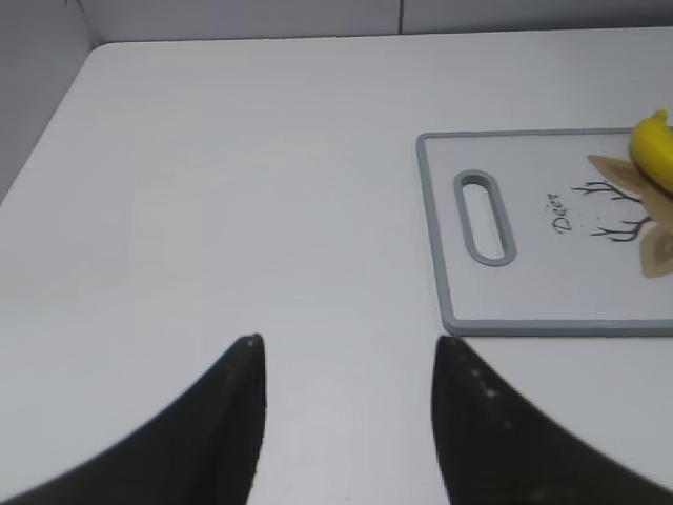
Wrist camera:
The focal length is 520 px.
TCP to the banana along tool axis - 14.1 inches
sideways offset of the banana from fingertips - 10.6 inches to the right
